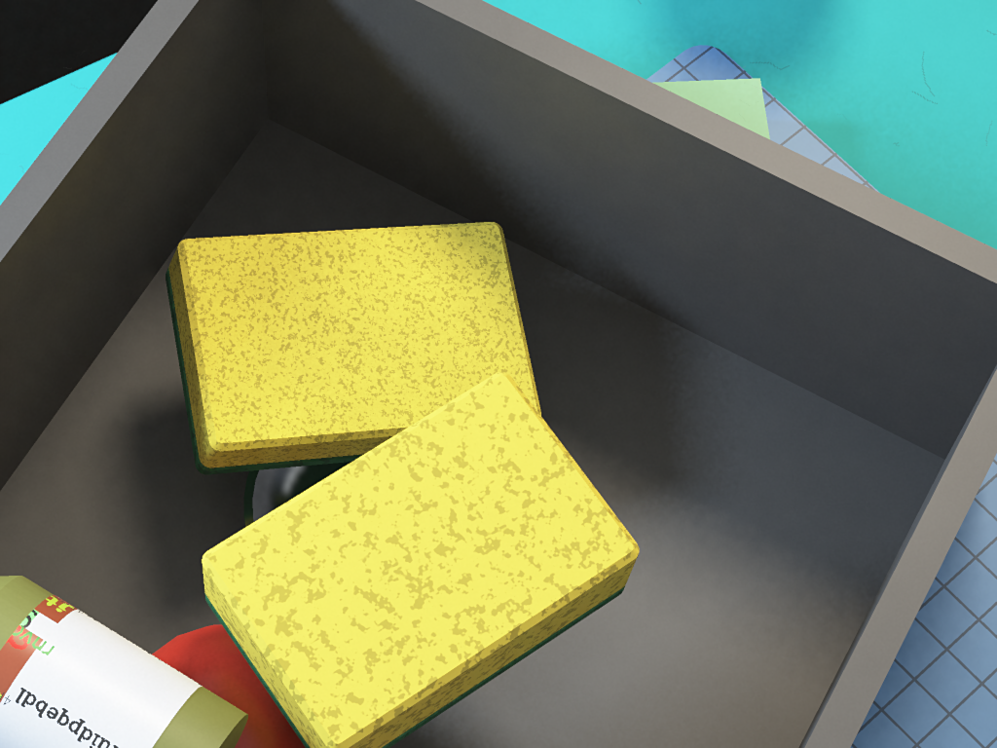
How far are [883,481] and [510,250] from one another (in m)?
0.158

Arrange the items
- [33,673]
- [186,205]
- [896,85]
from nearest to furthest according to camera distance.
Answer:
[33,673] < [186,205] < [896,85]

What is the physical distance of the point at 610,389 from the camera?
32.70 inches

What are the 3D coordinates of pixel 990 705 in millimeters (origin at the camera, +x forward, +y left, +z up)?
(788, -165, -111)

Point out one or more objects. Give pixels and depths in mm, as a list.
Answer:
- sponge [419, 571]: 673 mm

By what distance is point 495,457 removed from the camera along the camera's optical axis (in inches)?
27.13

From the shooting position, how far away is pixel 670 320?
844 mm

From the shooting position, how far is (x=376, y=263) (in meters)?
0.783

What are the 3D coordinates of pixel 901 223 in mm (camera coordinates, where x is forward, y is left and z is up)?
(731, -126, 47)

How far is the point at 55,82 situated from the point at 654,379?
252 mm

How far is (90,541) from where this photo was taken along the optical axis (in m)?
0.793

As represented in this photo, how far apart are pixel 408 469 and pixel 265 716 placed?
8.4cm

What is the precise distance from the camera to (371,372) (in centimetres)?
76.8

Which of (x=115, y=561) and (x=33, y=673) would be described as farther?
(x=115, y=561)

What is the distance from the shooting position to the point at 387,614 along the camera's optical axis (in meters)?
0.667

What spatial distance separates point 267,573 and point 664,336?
0.225m

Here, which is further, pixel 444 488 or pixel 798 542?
pixel 798 542

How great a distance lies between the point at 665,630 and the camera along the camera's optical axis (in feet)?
2.593
